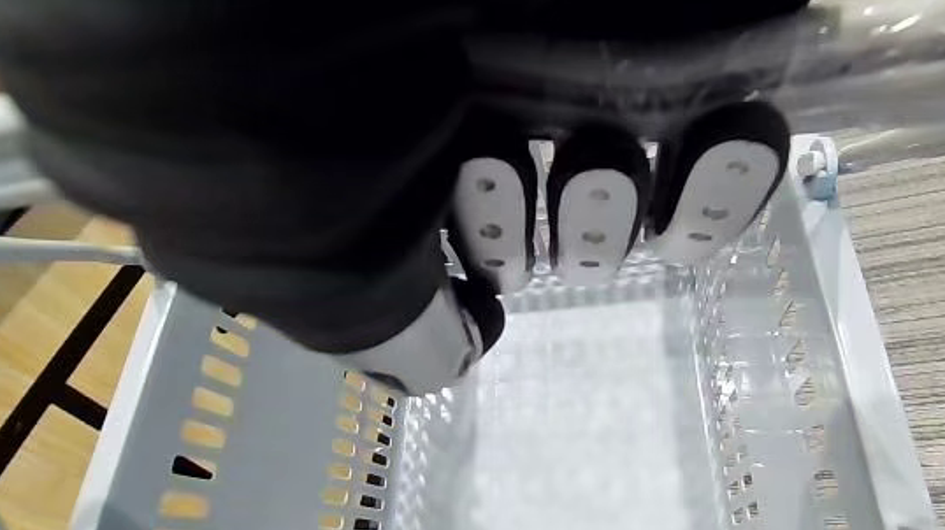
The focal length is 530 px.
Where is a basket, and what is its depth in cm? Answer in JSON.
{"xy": [652, 508], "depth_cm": 32.7}
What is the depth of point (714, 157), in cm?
7.2
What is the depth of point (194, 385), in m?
0.21
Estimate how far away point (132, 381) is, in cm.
18.9
